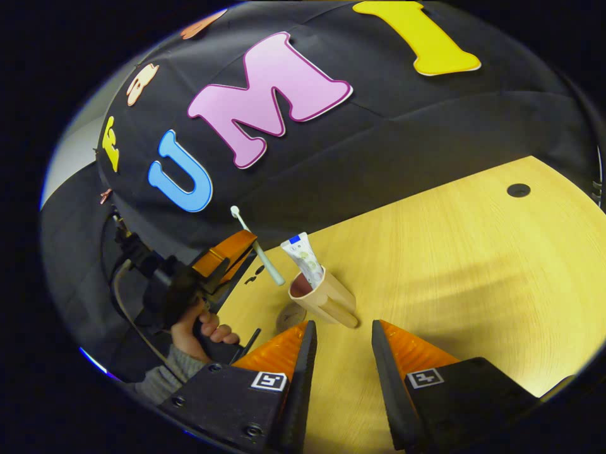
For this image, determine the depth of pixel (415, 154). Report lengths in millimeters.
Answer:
~372mm
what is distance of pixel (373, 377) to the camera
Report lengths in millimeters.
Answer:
~177mm
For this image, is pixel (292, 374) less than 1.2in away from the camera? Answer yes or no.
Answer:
No
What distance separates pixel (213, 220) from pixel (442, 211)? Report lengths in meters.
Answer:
~0.752m
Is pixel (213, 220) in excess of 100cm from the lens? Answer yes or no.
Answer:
No
